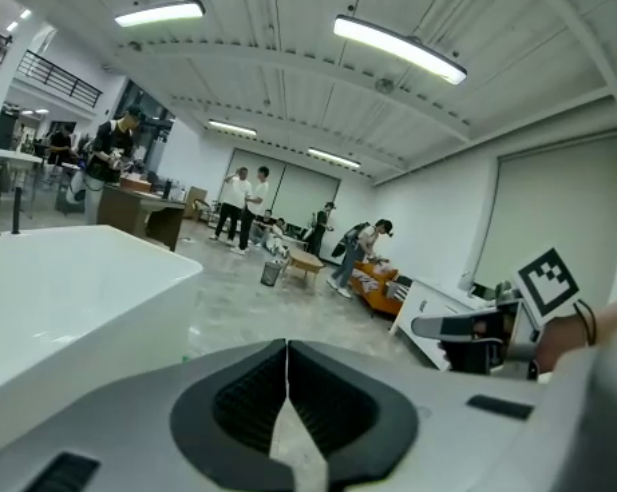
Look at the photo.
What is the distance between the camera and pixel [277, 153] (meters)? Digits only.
4.803

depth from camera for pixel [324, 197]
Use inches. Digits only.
200.1

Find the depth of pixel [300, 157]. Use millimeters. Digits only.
4875

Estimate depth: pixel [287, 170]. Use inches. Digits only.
193.5

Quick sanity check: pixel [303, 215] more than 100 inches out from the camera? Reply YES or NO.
YES

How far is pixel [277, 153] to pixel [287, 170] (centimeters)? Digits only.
51.2

